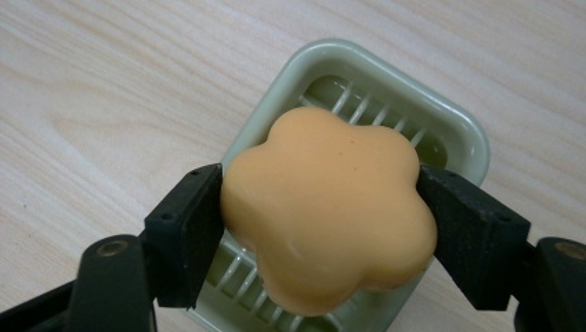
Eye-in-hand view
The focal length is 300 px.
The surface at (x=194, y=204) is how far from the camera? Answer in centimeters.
7.1
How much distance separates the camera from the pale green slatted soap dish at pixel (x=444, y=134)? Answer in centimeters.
11.8
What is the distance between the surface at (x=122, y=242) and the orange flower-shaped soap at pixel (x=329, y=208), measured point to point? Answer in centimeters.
4.7
